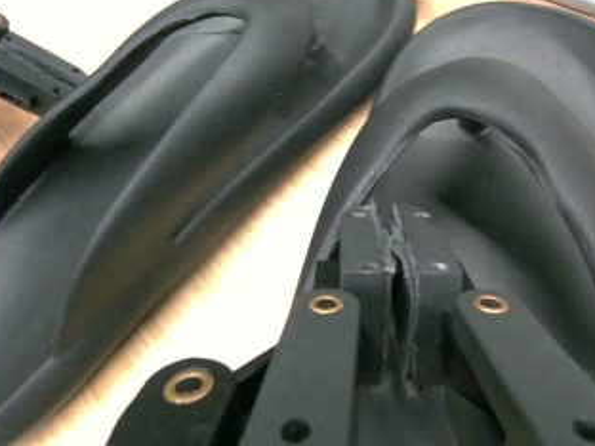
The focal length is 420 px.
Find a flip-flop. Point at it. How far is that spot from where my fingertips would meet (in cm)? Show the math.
Where the fingertips would meet: at (382, 241), depth: about 11.2 cm
Flip-flop: at (142, 168), depth: about 14.1 cm
Ahead = object depth - fingertip depth = 14.1 - 11.2 = 2.9 cm
Right of the fingertips: about -8.0 cm
Down from the fingertips: about -2.3 cm
Distance = sqrt(ahead^2 + right^2 + down^2) = sqrt(2.9^2 + (-8.0)^2 + (-2.3)^2) = 8.8 cm
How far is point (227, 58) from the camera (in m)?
0.144
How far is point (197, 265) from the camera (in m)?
0.183
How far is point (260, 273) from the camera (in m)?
0.173
